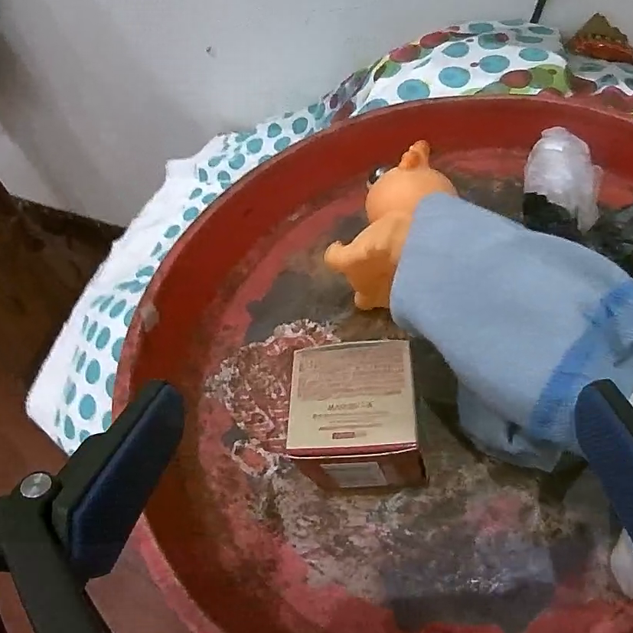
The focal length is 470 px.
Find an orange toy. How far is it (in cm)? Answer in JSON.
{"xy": [366, 262], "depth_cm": 20.4}
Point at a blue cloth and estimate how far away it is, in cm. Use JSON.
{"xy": [532, 317], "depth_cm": 13.3}
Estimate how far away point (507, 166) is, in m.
0.293
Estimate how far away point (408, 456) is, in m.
0.143
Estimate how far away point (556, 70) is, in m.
0.336
